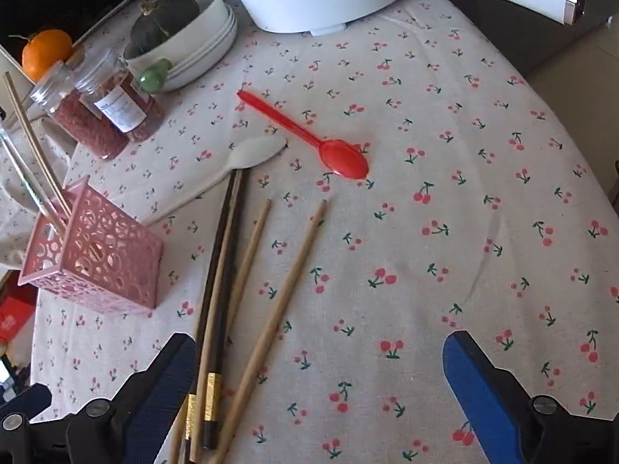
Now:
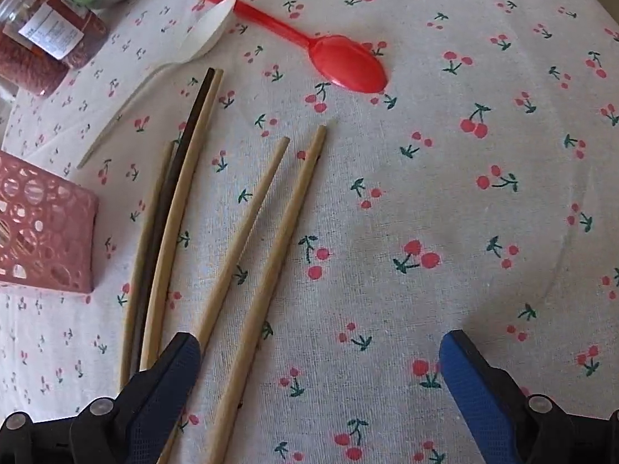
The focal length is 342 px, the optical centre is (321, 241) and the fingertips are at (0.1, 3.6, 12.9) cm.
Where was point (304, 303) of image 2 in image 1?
[312, 308]
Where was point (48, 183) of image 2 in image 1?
[131, 225]
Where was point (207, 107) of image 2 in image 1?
[250, 185]
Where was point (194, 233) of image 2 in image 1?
[240, 267]
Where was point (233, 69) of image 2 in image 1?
[268, 160]
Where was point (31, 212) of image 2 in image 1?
[118, 243]
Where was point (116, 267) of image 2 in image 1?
[177, 291]
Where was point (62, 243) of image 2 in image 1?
[137, 270]
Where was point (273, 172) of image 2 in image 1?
[293, 229]
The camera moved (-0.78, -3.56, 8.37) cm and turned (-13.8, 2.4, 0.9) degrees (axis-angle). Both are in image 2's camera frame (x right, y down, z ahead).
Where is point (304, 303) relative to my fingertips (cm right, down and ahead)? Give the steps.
Match in image 1: (312, 308)
Lens distortion: small
Without the rotation = (312, 308) rotated by (13.8, -2.4, -0.9) degrees = (298, 225)
Disparity in y = 225 - 303 = -78 px
Pixels from centre = 225 - 241 = -16 px
Depth = (focal length * move down - pixels from centre * move ahead) / disparity = (342 * (-3.56) - (-16) * 8.37) / (-78) = (-1217.52 - (-133.92)) / (-78) = -1083.6 / (-78) = 13.9 cm
Right of the camera = (x - centre x) * depth / focal length = (304 - 321) * 13.9 / 342 = -0.7 cm
Down from the camera = (y - centre y) * depth / focal length = (303 - 241) * 13.9 / 342 = 2.5 cm
Offset = (right, down, depth) - fingertips = (-0.7, 2.5, 13.9) - (0.1, 3.6, 12.9) = (-0.8, -1.1, 1.0) cm
Between the fingers? maybe
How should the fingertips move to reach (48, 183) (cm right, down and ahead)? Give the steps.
Match in image 1: (131, 225)
Lens distortion: too large to triangulate
Depth ~ 15.2 cm
Right of the camera ~ -16.2 cm
Down from the camera ~ -3.4 cm
Offset = (right, down, depth) - fingertips = (-16.2, -3.4, 15.2) - (0.1, 3.6, 12.9) = (-16.3, -7.0, 2.3) cm
Between the fingers? no
